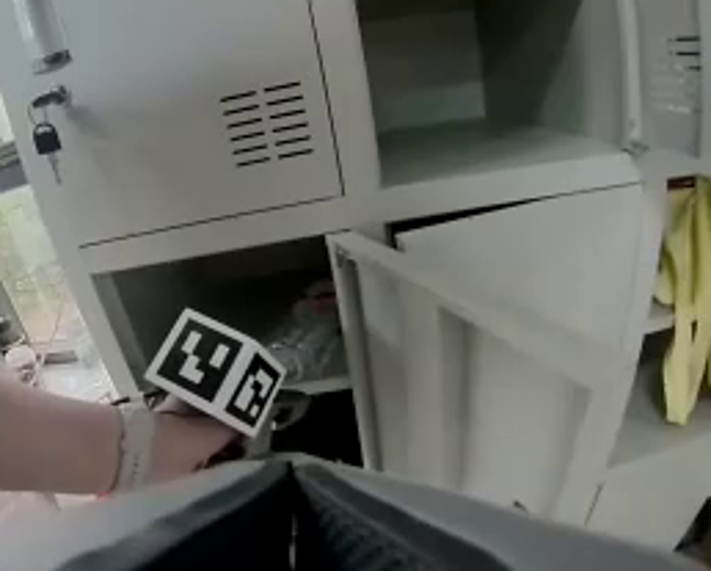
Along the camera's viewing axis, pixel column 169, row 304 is 54.8cm out.
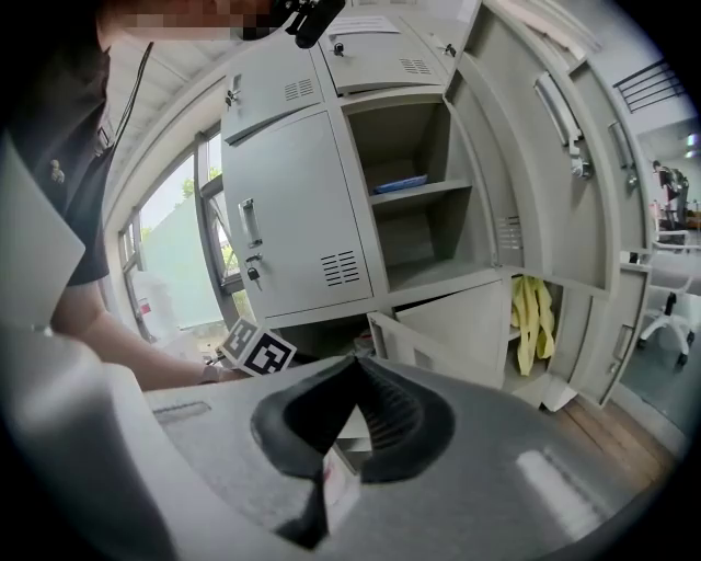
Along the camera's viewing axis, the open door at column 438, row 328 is 30.6cm out.
